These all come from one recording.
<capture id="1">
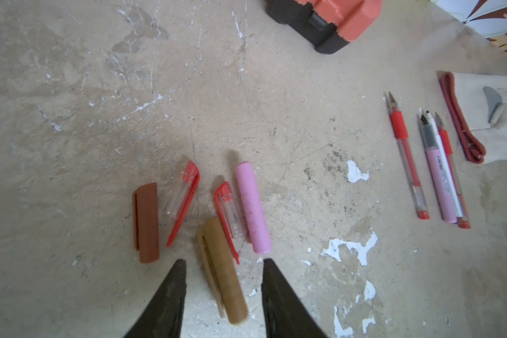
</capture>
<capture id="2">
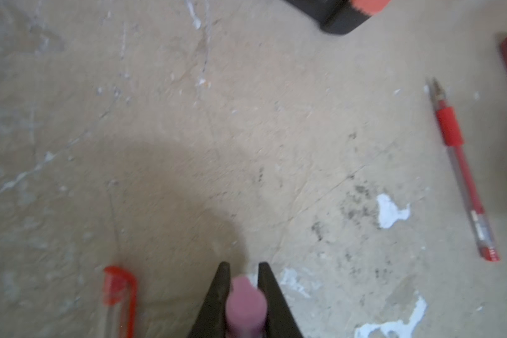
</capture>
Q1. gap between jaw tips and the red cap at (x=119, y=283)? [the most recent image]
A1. 0.050 m from the fingertips.

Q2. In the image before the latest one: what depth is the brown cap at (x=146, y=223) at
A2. 0.115 m.

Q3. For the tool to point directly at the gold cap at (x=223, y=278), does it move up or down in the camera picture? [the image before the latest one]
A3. Go down to aim at the gold cap at (x=223, y=278).

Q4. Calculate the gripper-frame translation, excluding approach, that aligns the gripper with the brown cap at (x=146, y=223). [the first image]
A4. Needs 0.044 m to the left and 0.005 m up to point at the brown cap at (x=146, y=223).

